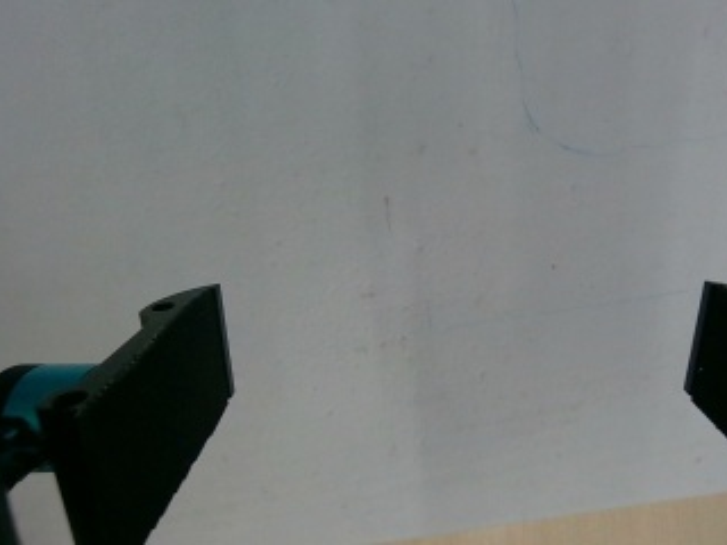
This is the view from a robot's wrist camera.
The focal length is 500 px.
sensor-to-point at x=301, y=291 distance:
23 centimeters
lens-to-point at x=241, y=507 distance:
26 centimeters
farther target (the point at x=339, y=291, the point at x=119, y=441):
The point at x=339, y=291
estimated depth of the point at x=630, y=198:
22 centimeters
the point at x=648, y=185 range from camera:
21 centimeters
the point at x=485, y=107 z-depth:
21 centimeters
